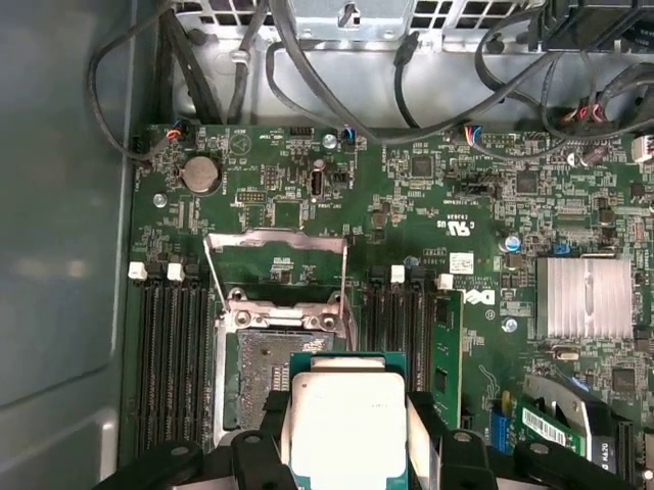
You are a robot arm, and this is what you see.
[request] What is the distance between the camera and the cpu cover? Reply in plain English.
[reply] About 22.6 centimetres.
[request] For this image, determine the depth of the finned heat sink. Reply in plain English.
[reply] About 20.9 centimetres.
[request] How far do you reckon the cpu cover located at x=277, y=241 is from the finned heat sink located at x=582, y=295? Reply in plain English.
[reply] My estimate is 16.4 centimetres.
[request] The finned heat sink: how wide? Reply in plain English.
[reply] Looks like 4.7 centimetres.
